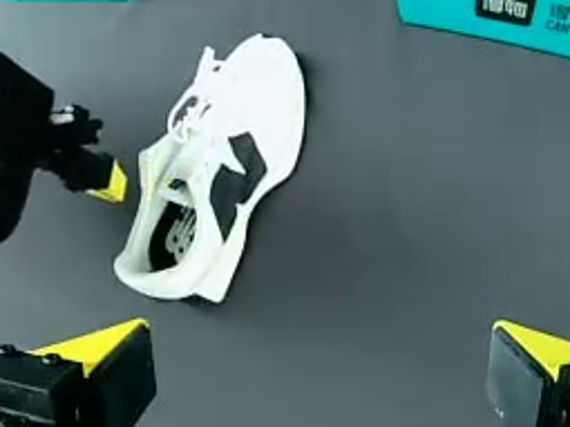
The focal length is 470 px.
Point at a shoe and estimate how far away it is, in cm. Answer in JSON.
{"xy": [222, 157], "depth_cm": 43.0}
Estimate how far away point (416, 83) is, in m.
0.475
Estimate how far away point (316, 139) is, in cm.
48.9
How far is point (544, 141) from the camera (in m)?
0.426
